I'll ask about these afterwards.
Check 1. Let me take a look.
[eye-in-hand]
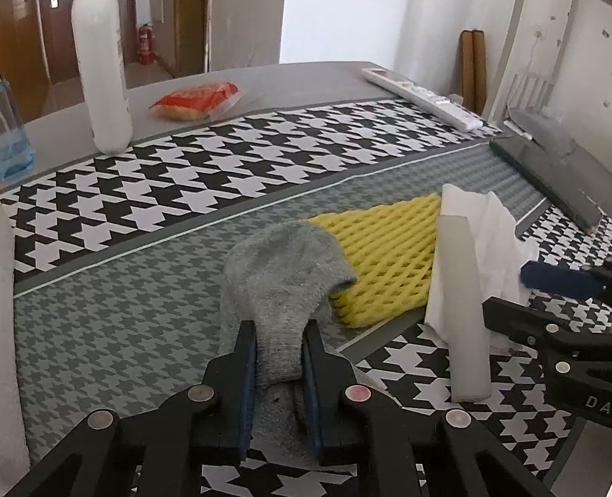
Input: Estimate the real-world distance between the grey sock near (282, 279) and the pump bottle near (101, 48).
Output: around 21.3 cm
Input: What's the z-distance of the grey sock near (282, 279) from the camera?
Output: around 12.9 cm
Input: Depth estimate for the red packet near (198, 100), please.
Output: around 27.4 cm
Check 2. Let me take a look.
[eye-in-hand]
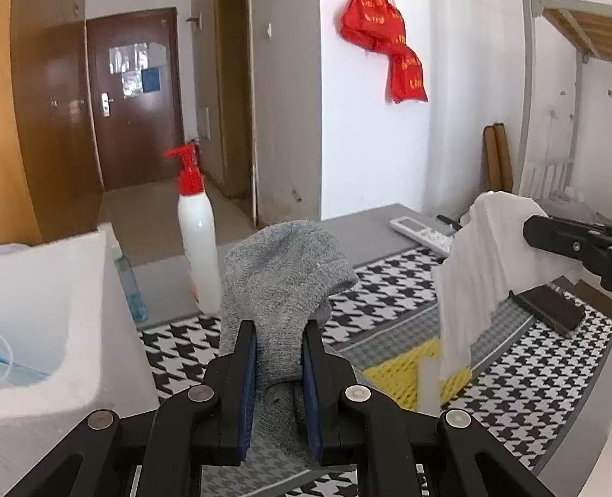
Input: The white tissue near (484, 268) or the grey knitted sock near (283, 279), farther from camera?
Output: the white tissue
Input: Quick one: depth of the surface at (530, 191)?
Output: around 134.0 cm
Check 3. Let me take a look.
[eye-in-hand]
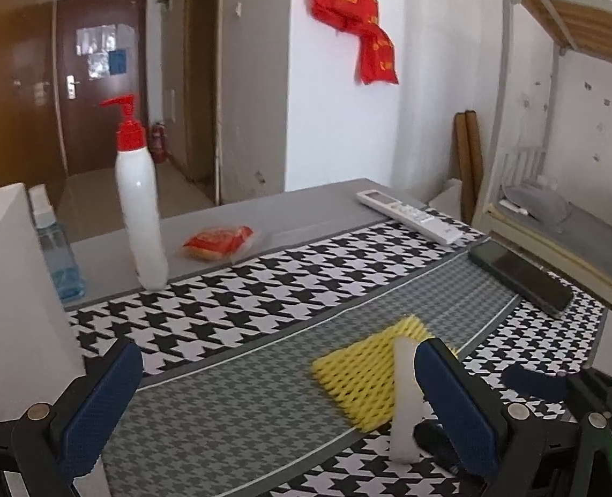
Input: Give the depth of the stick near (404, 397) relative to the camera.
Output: around 21.5 cm
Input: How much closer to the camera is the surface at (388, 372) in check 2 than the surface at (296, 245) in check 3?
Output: 12.8 cm
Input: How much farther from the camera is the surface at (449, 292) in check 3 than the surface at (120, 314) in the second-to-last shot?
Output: 16.0 cm
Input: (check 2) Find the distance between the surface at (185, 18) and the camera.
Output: around 282.7 cm
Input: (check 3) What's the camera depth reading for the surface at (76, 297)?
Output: around 29.5 cm
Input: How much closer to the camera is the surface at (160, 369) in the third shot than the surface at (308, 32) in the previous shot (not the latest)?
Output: 100.6 cm
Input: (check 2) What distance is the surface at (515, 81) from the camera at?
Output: around 185.0 cm
